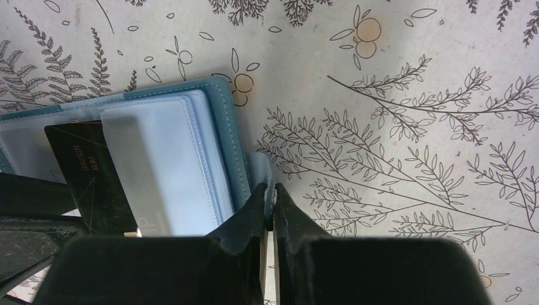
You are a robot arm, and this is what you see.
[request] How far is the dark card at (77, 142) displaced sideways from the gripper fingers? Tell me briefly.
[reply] My estimate is 10.3cm to the left.
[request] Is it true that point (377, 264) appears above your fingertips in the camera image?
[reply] No.
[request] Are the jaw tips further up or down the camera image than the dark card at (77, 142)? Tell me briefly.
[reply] In the camera image, the jaw tips appear further down.
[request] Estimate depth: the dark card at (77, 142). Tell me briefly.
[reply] It's about 14.5cm away.
